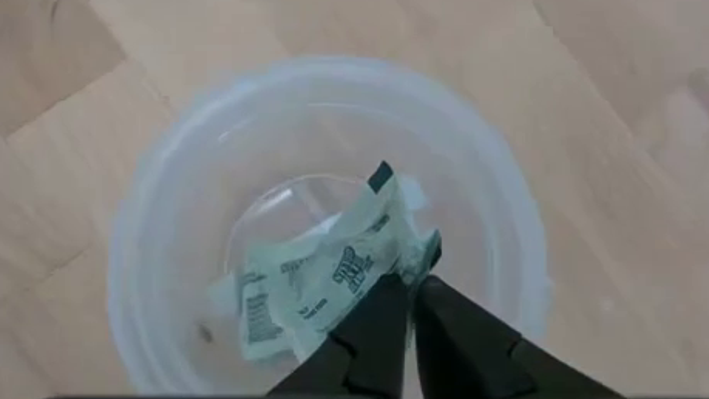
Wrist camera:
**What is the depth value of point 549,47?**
7.7 inches

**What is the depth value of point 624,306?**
7.2 inches

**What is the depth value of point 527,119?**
7.4 inches

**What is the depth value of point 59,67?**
6.7 inches

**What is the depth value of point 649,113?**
7.7 inches

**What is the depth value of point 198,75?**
6.9 inches

